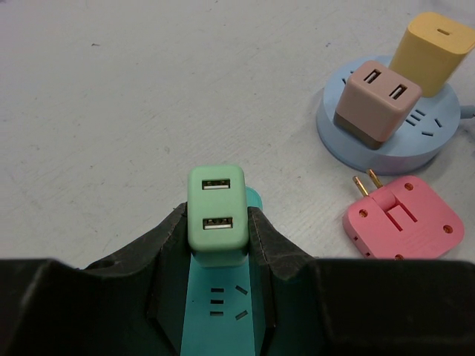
**Question:** Compared with 5.7 cm, is the mint-green USB charger plug at [216, 211] narrower? Reply YES or NO.
**Answer:** YES

**Question:** Compared to the teal power strip at [219, 315], is the mint-green USB charger plug at [216, 211] down or up on screen?
**Answer:** Up

